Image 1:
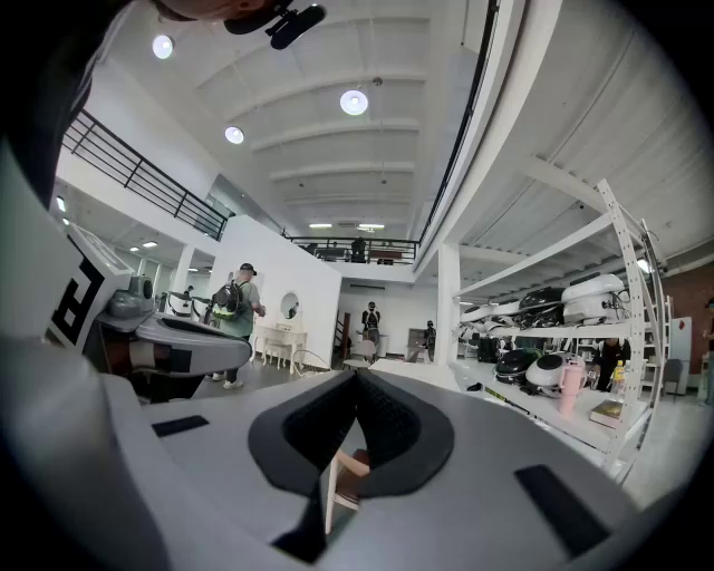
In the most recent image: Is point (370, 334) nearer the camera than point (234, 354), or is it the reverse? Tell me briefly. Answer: I'd say point (234, 354).
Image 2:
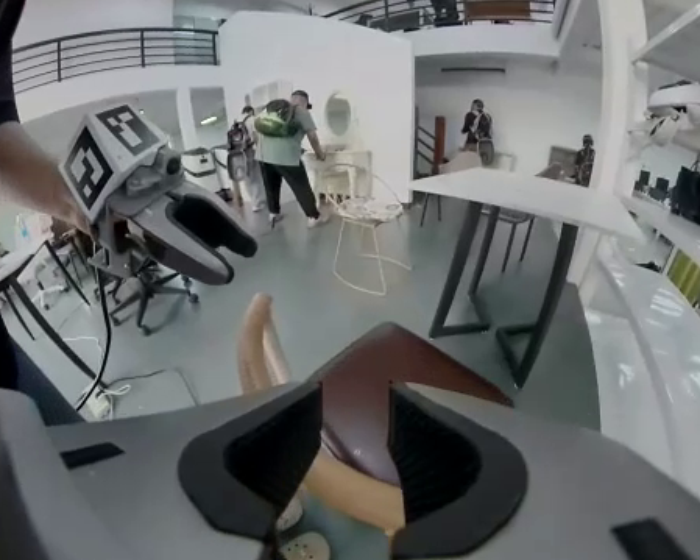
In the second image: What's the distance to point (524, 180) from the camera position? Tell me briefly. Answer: Close to 2.7 ft.
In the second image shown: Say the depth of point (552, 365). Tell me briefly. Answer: Maybe 2.9 ft.
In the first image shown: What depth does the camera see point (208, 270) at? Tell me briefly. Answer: About 13.6 ft.
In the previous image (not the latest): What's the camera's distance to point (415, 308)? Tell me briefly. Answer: About 17.2 ft.
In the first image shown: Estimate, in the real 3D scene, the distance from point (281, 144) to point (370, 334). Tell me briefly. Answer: About 20.9 ft.
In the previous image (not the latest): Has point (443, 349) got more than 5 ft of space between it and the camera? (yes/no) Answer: yes
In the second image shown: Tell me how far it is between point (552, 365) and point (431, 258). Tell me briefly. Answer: Straight line: 3.7 ft.
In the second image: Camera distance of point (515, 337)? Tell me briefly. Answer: The depth is 3.4 ft.
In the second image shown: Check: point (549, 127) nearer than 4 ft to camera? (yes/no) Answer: no
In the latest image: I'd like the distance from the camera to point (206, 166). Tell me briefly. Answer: Point (206, 166) sits about 10.9 ft away.
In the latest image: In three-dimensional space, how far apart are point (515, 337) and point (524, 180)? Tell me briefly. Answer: The distance is about 2.5 ft.
